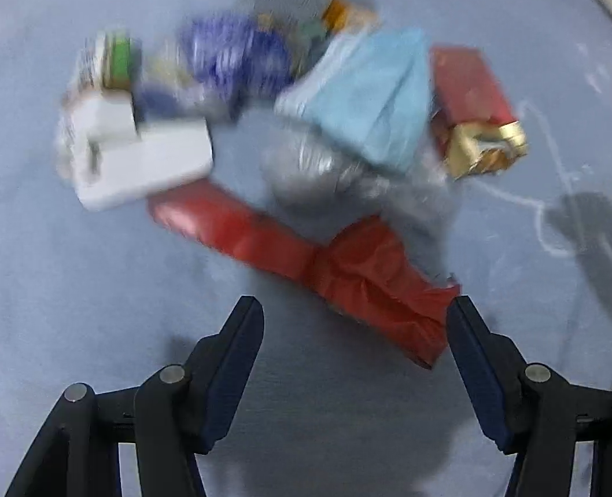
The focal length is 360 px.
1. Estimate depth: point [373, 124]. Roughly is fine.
5 inches
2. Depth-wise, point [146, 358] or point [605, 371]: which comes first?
point [146, 358]
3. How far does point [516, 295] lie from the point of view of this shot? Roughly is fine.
7 inches
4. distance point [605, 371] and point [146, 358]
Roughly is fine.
11 inches
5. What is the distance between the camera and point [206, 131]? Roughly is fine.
7 inches
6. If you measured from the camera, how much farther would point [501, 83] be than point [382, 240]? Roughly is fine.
3 inches
